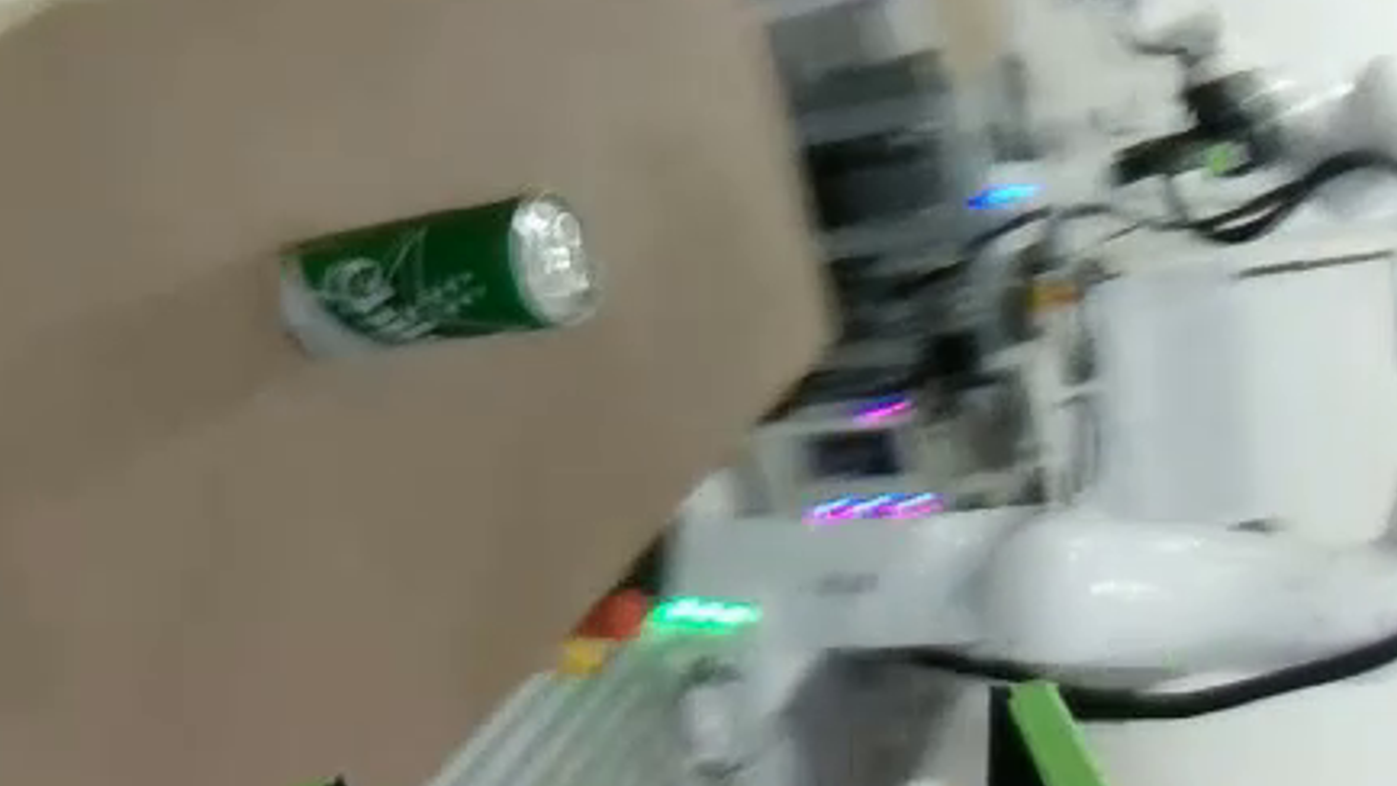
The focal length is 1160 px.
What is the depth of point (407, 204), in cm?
55.6
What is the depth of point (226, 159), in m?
0.456
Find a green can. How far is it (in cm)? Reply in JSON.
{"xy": [490, 268], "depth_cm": 42.4}
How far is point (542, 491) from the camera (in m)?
0.643
